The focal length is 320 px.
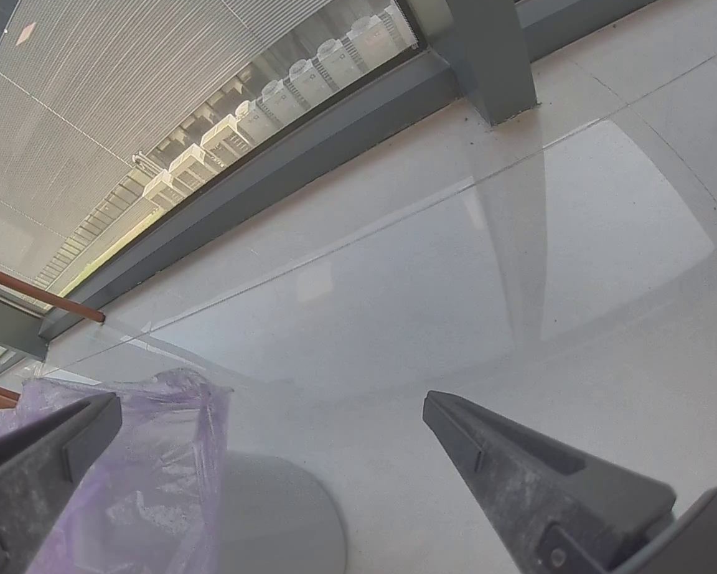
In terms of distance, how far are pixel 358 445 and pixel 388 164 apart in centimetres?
32.2

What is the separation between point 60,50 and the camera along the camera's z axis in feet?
0.817

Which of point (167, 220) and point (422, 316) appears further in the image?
point (167, 220)

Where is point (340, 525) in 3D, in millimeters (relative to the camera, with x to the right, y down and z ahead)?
(-5, 217, 264)

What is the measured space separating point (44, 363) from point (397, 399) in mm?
1192

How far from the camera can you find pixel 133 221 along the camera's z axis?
577 mm

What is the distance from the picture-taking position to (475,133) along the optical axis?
0.356m

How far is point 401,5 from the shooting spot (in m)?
0.318

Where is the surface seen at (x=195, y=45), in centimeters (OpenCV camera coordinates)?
(-20.6, -32.8, 32.1)

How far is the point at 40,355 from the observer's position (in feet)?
2.504

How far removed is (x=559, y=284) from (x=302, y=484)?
0.967 feet

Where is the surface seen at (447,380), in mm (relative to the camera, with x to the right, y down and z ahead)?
(78, 80, 281)

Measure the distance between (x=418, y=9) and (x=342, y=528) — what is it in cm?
53.2

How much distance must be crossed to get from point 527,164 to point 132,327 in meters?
0.709

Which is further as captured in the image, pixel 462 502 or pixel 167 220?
pixel 167 220

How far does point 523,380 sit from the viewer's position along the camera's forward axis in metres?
0.254

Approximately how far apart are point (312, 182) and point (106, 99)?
0.360m

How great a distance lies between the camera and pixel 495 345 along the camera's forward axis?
275 millimetres

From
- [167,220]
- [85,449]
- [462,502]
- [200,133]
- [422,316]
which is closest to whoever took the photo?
[85,449]

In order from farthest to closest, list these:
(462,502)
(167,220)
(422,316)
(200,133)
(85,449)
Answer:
(167,220), (200,133), (422,316), (462,502), (85,449)

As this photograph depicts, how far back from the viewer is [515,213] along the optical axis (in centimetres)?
30.5

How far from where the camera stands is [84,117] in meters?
0.353

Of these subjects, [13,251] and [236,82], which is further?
[13,251]
